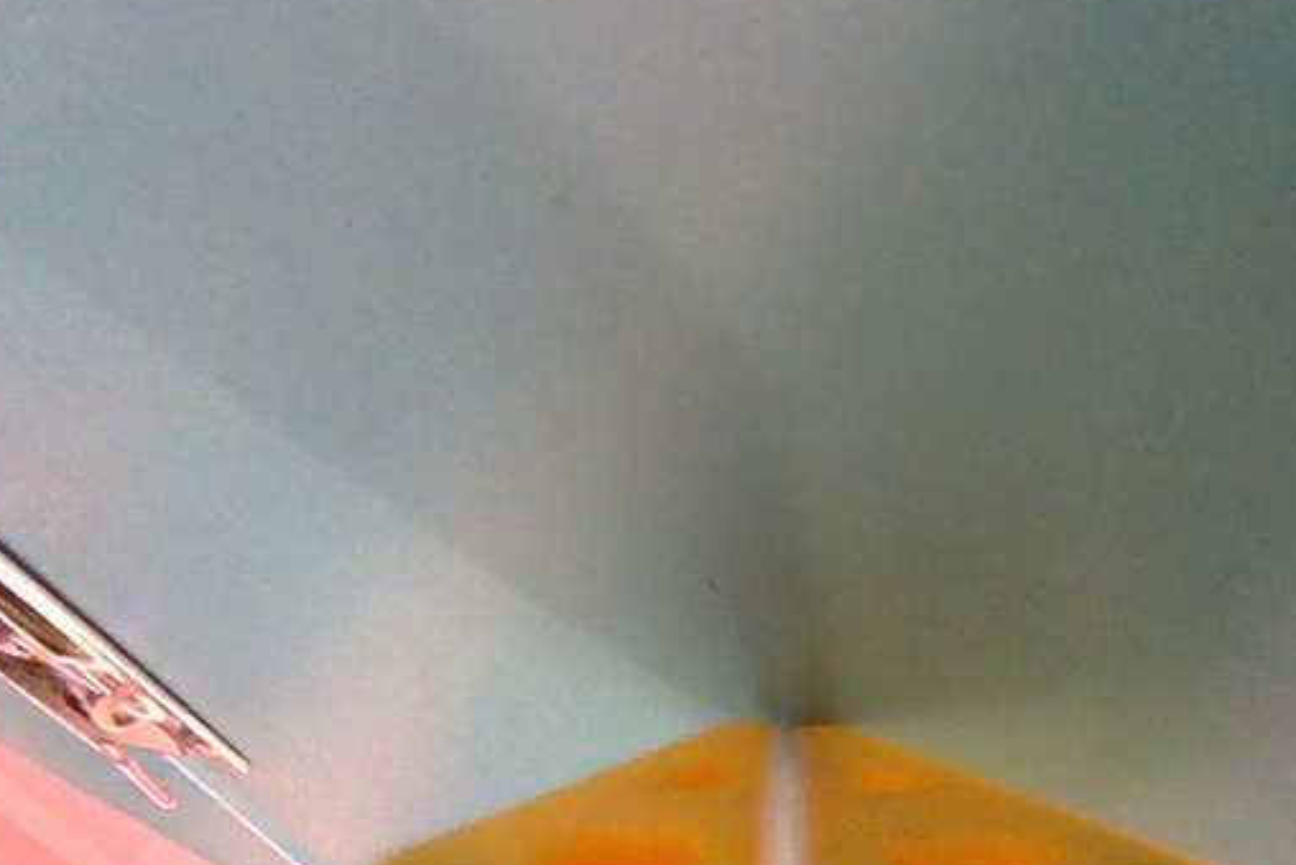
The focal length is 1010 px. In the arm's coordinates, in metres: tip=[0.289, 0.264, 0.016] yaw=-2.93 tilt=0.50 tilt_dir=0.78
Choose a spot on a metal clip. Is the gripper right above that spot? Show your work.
Metal clip: pixel (29, 634)
Where the gripper would land: (807, 735)
Offset right in the picture ≈ -0.159 m
Offset up in the picture ≈ -0.071 m (measured in the arm's xy plane; from this camera angle, the point appears above the landing spot)
Picture right, in the arm's axes = (cos(yaw), sin(yaw)) = (cos(-2.93), sin(-2.93)) = (-0.978, -0.210)
Picture up, in the arm's axes = (-sin(yaw), cos(yaw)) = (0.210, -0.978)
Move = offset right × picture right + offset up × picture up = -0.159 × (-0.978, -0.210) + (-0.071) × (0.210, -0.978) = (0.141, 0.103) m
New position = tip + move = (0.289, 0.264) + (0.141, 0.103) = (0.430, 0.367) m
Distance to move = √(0.141² + 0.103²) = 0.175 m
Lined up (within 0.02 m)? 0.175 ≥ 0.02, so no
